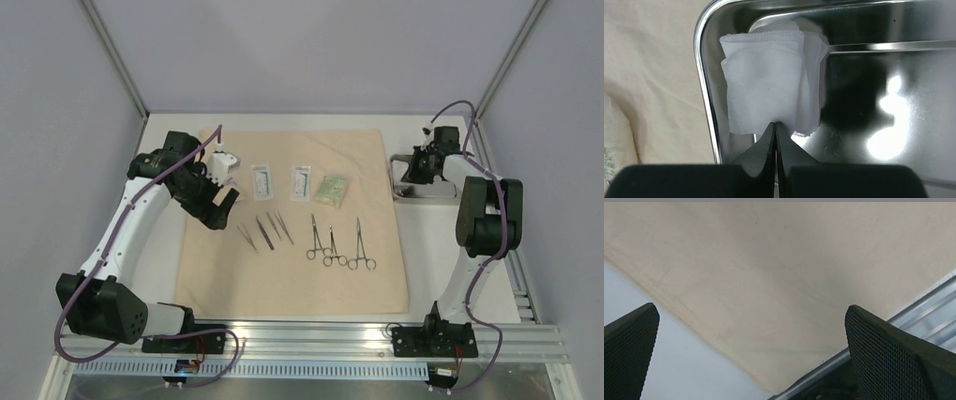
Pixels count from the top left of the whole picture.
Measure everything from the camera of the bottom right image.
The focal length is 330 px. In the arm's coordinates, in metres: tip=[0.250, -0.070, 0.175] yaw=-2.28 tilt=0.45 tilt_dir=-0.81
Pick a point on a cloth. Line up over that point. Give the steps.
Cloth: at (731, 246)
Where the gripper would land: (744, 215)
Gap right in the picture ≈ -0.011 m
Gap up in the picture ≈ -0.030 m
Picture right, in the arm's axes = (cos(yaw), sin(yaw)) = (cos(-2.28), sin(-2.28)) = (-0.651, -0.759)
Picture up, in the arm's axes = (-sin(yaw), cos(yaw)) = (0.759, -0.651)
Move = gap right × picture right + gap up × picture up = -0.011 × (-0.651, -0.759) + (-0.030) × (0.759, -0.651) = (-0.016, 0.028) m
Target = tip + move = (0.250, -0.070) + (-0.016, 0.028) = (0.234, -0.042) m
Distance to move = √((-0.016)² + 0.028²) = 0.032 m
Already lined up (within 0.02 m)? 0.032 ≥ 0.02, so no
